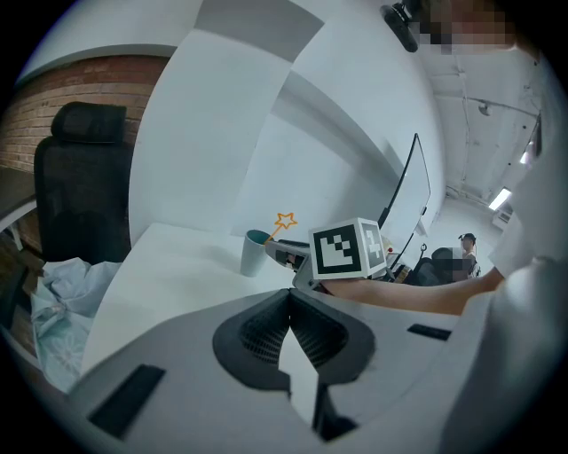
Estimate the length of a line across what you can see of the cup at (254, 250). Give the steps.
Physical size ~ 12.6 cm
Edges: (251, 275), (257, 231)
Size in the image = sqrt((257 - 251)**2 + (275 - 231)**2) = 44 px
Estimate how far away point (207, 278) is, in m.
0.290
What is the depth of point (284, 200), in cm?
75.7
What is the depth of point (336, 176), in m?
0.830
